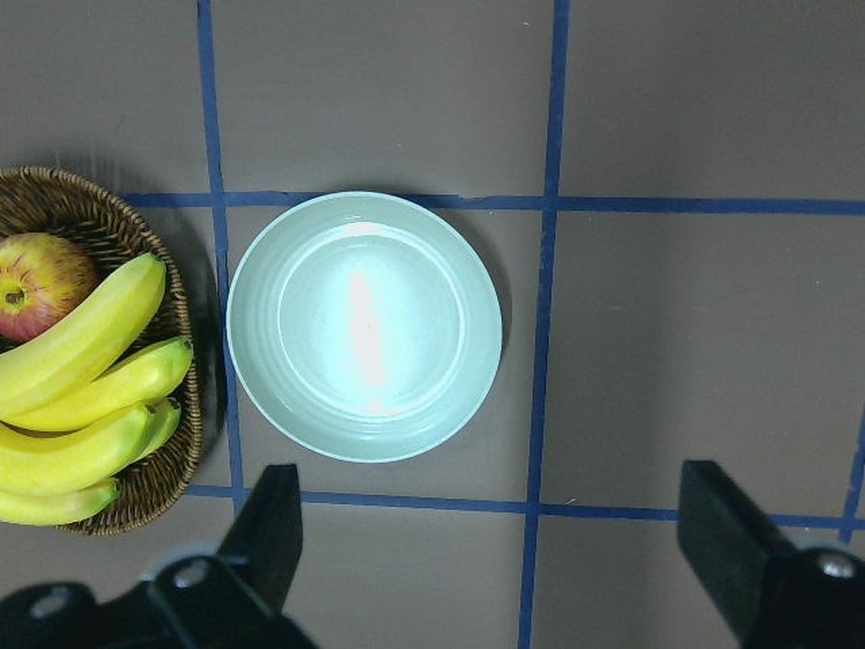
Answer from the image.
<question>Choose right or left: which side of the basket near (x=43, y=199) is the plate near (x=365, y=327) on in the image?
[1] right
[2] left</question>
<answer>1</answer>
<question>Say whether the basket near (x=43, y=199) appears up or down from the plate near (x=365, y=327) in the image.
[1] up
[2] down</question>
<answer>1</answer>
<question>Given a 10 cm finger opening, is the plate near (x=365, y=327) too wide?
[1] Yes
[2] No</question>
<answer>1</answer>
